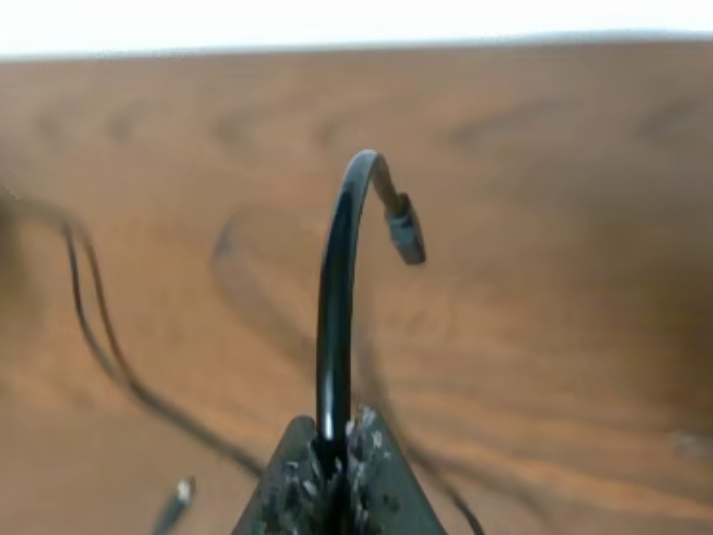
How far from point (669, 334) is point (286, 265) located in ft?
0.82

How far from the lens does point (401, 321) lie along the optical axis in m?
0.41

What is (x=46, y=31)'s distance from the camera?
2.021 ft

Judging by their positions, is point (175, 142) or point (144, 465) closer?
point (144, 465)

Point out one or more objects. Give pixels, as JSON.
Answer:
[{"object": "thin black cord", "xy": [328, 323]}, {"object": "black cords", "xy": [98, 340]}]

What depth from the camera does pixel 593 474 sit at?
1.152ft

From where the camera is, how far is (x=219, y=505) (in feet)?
1.26

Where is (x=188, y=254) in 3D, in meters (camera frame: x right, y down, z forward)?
(-0.129, -0.010, 0.472)

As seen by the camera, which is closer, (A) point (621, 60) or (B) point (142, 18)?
(A) point (621, 60)

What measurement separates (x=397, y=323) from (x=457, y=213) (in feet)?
0.30

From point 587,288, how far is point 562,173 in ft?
0.29

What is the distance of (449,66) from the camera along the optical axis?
19.83 inches

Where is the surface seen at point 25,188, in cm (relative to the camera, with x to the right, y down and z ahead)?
(-29.7, -7.1, 53.9)

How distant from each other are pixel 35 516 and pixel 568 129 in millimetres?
453

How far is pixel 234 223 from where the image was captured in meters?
0.48

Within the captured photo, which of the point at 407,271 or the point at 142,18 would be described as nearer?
the point at 407,271

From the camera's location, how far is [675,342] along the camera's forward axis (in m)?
0.37

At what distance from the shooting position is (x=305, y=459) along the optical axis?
0.265 feet
